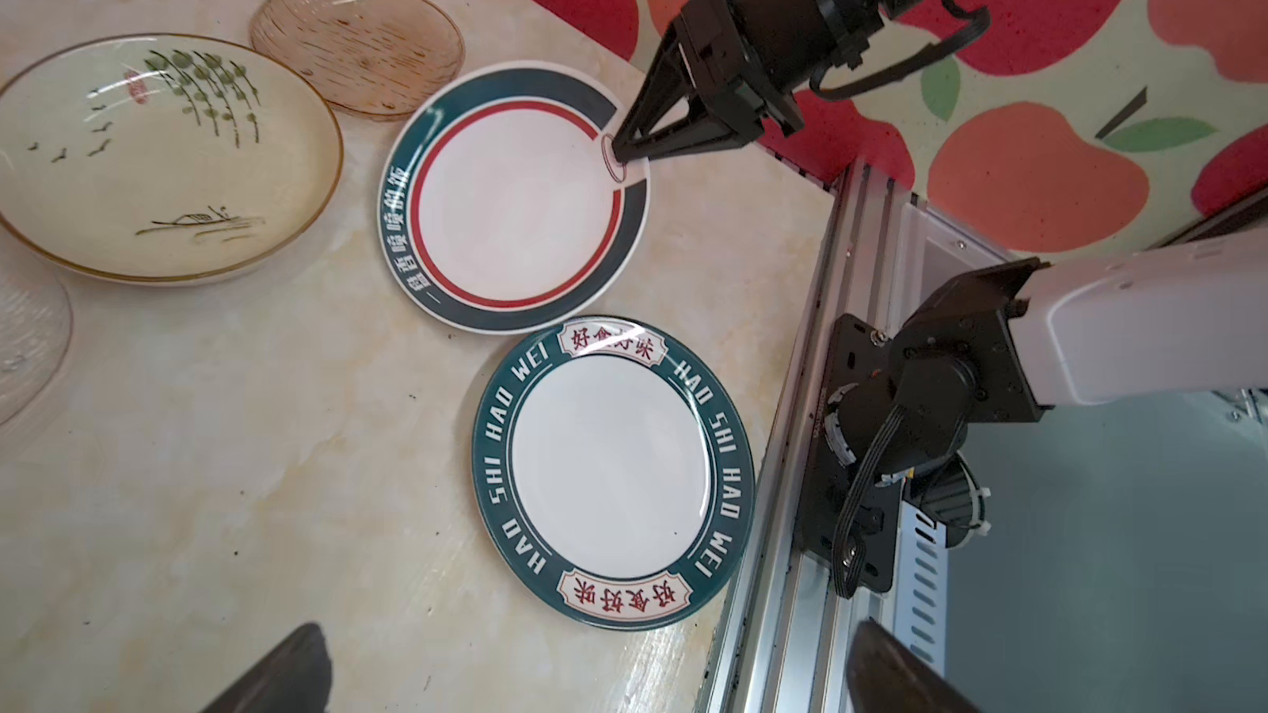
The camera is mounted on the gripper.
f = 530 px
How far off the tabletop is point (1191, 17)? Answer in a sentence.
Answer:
Its height is 21.2 cm.
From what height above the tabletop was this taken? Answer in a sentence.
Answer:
The camera is at 31.3 cm.
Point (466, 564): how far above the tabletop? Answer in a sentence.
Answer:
It's 0.0 cm up.
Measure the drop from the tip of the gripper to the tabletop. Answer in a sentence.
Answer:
The drop is 21.0 cm.
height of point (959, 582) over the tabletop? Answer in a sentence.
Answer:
Its height is 0.0 cm.
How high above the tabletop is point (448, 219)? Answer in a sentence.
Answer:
It's 1.6 cm up.
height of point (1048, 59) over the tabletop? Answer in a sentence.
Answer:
It's 15.0 cm up.
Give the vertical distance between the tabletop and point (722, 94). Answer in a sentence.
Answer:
It's 15.8 cm up.
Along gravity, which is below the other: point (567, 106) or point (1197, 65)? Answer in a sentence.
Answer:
Point (567, 106) is lower.
